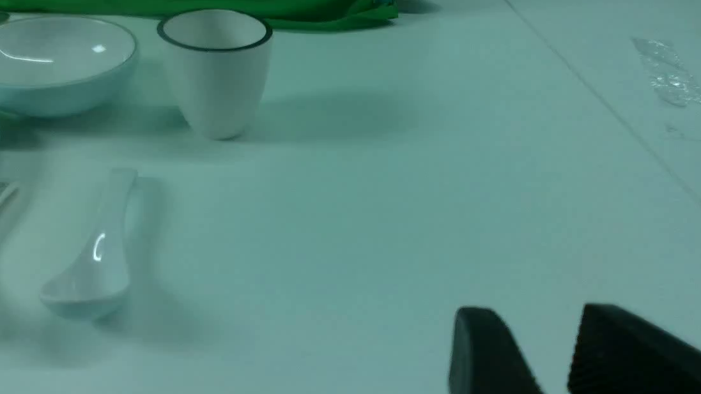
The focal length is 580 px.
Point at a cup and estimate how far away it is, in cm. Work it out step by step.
Position in the image: (223, 96)
Opposite edges: (211, 10), (235, 136)
Span in the image = √((235 − 211)² + (136 − 10)²) = 128 px
True span ≈ 9.4 cm
Distance = focal length × true span / span in the image = 580 × 9.4 / 128 = 42.6 cm
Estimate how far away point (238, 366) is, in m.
0.273
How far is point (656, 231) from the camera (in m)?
0.380
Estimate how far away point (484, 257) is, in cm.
34.8
